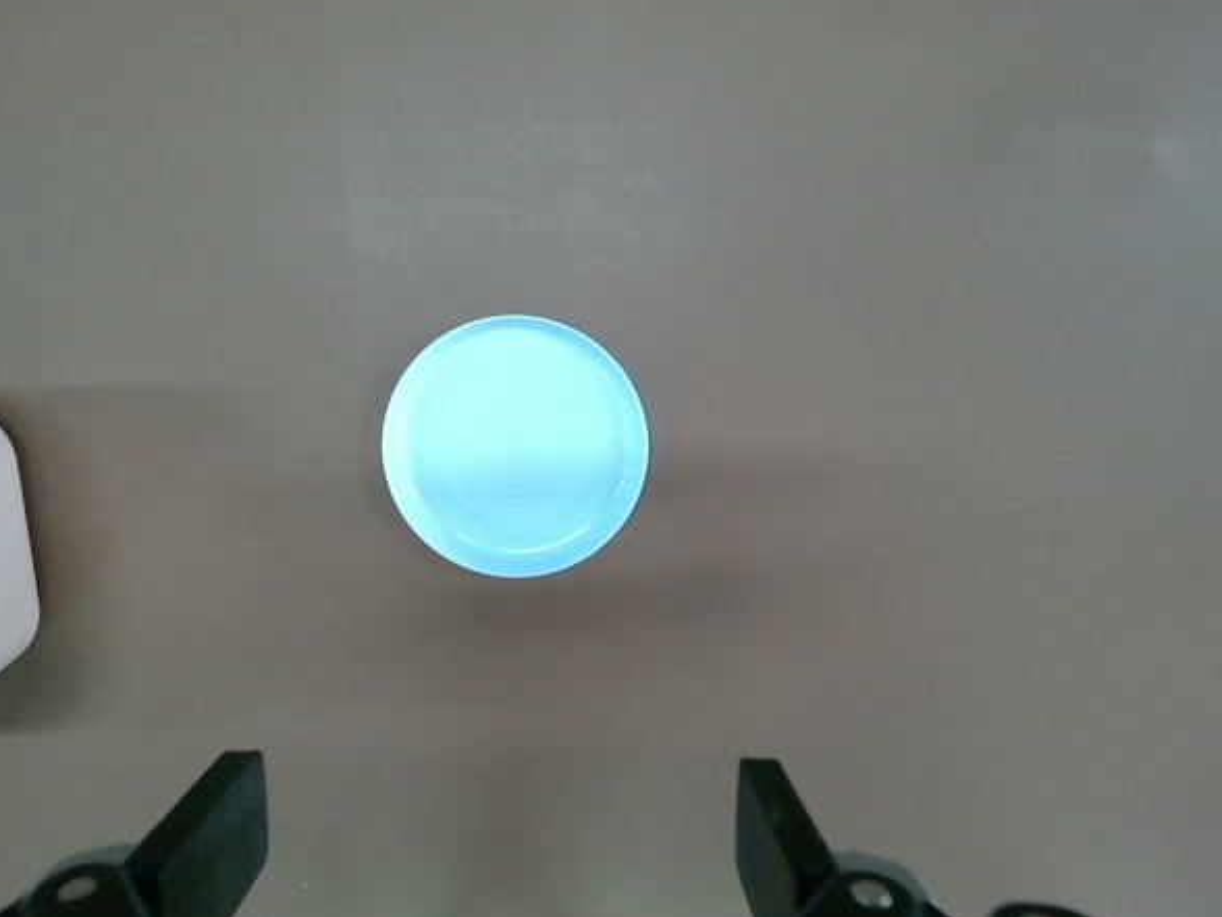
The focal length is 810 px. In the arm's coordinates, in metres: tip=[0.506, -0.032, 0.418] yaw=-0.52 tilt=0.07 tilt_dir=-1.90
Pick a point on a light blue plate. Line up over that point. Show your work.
Light blue plate: at (512, 433)
Where the gripper would land: (533, 462)
Error right in the picture: about -0.014 m
Error up in the picture: about 0.021 m
Picture right, in the arm's axes = (cos(yaw), sin(yaw)) = (cos(-0.52), sin(-0.52)) = (0.868, -0.497)
Picture up, in the arm's axes = (-sin(yaw), cos(yaw)) = (0.497, 0.868)
Move = error right * picture right + error up * picture up = -0.014 * (0.868, -0.497) + 0.021 * (0.497, 0.868) = (-0.002, 0.025) m
New position = tip + move = (0.506, -0.032) + (-0.002, 0.025) = (0.504, -0.007) m
Distance to move = sqrt((-0.002)^2 + 0.025^2) = 0.025 m
Already lined up (within 0.02 m)? 0.025 >= 0.02, so no
